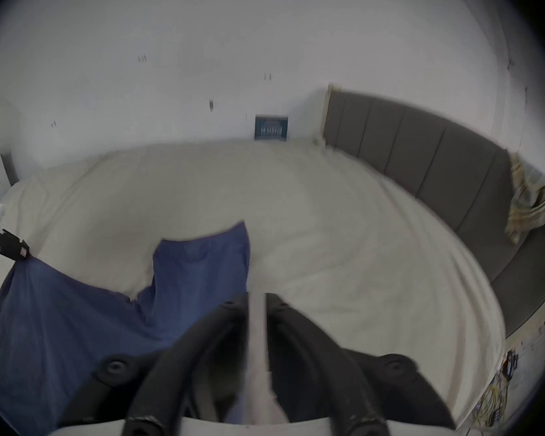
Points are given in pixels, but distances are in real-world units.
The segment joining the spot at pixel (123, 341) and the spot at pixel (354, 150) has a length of eighty-six centimetres.
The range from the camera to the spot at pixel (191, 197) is forty centimetres.
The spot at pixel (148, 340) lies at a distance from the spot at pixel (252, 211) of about twenty-nine centimetres.
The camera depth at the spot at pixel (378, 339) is nineteen centimetres.
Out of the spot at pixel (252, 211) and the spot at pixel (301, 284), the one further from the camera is the spot at pixel (252, 211).
